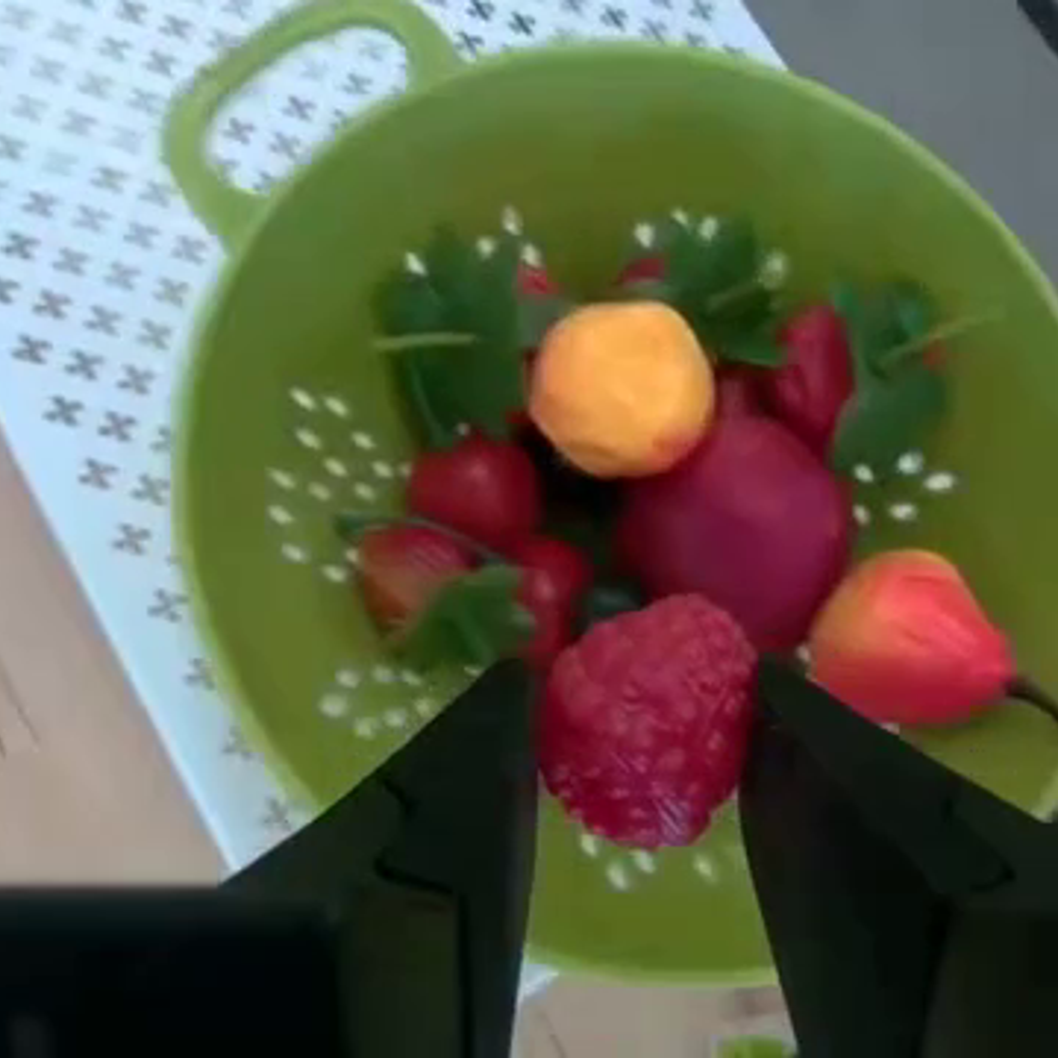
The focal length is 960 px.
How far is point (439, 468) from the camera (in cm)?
17.7
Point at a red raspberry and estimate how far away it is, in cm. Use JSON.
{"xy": [642, 712], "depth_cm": 9.0}
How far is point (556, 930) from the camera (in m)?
0.138
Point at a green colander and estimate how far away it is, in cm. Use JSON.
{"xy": [1018, 471], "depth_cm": 16.8}
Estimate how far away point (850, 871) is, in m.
0.072
